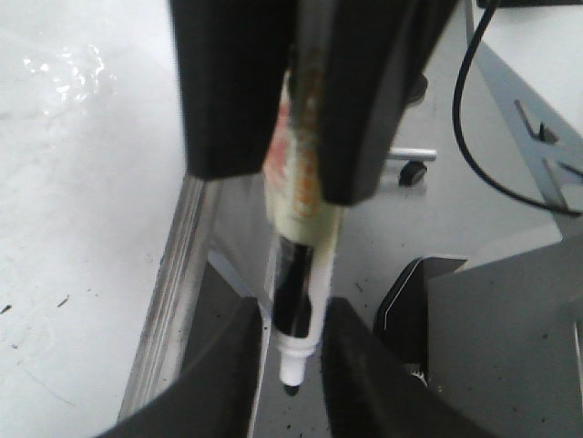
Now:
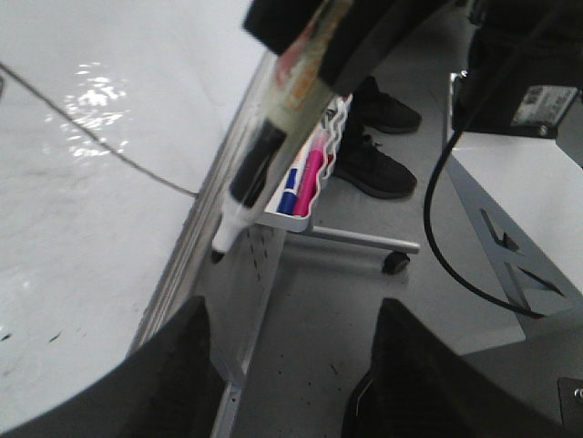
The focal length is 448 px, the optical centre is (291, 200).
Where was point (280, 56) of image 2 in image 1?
moved
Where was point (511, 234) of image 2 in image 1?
[549, 124]
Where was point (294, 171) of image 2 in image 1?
hidden
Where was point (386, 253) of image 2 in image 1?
[402, 164]
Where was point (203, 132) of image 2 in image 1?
hidden
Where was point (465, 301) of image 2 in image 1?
[486, 203]
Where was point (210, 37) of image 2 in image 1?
out of view
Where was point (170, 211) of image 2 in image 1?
[170, 144]
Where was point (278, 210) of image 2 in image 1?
hidden
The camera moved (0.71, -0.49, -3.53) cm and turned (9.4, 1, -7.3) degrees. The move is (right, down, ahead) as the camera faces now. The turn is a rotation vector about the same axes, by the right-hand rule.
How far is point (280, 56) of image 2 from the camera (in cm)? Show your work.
Same point in image 1: it moved, so can't triangulate
Depth by eye ≈ 12.5 cm
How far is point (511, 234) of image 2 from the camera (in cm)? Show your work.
Same point in image 1: (549, 124)
Lens distortion: small
Corrected for the turn = (549, 124) rotated by (-9.4, -1, 7.3) degrees = (539, 231)
Disparity in x = 539 - 511 = 28 px
Pixels from centre = 539 - 291 = 248 px
Depth = (focal length · move right - pixels from centre · move ahead) / disparity = (448 · 0.71 - 248 · (-3.53)) / 28 = (318.08 - (-875.44)) / 28 = 1193.52 / 28 = 42.6 cm
